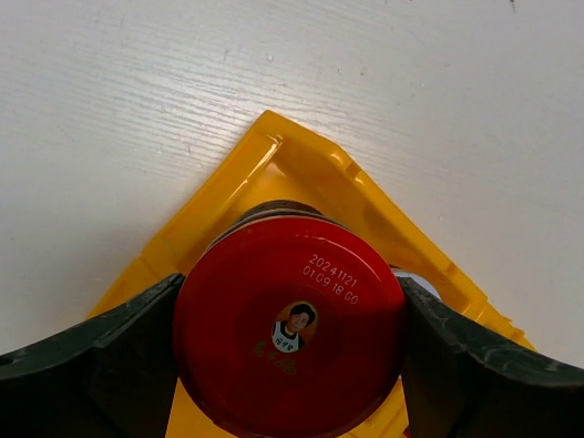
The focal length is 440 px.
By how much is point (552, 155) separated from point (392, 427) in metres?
0.264

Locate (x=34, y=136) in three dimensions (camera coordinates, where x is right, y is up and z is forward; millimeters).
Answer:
(-158, 50, 274)

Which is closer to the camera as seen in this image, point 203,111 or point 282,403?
point 282,403

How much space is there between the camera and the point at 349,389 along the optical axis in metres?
0.118

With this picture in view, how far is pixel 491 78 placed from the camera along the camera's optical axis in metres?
0.343

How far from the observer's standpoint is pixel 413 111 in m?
0.330

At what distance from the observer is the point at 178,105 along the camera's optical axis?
292mm

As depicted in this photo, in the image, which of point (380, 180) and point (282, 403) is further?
point (380, 180)

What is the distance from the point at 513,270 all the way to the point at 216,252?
0.328 meters

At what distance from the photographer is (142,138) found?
28.8cm

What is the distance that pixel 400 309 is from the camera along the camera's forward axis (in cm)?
12.0

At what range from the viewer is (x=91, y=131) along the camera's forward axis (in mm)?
281

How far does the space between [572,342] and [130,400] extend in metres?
0.419

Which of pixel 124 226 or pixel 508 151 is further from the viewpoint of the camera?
pixel 508 151

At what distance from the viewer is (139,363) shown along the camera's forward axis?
0.103m

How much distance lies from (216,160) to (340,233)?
0.655 feet

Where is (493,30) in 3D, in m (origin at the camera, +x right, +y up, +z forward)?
(0.159, 0.148, 0.340)

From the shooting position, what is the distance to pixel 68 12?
27.3 centimetres

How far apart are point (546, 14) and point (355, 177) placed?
24.8 centimetres

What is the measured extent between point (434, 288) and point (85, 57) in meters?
0.268

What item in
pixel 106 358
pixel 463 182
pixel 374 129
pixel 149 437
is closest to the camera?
pixel 106 358

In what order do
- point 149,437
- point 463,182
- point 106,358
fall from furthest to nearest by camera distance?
point 463,182
point 149,437
point 106,358

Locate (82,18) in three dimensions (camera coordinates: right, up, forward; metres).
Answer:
(-0.129, 0.123, 0.275)
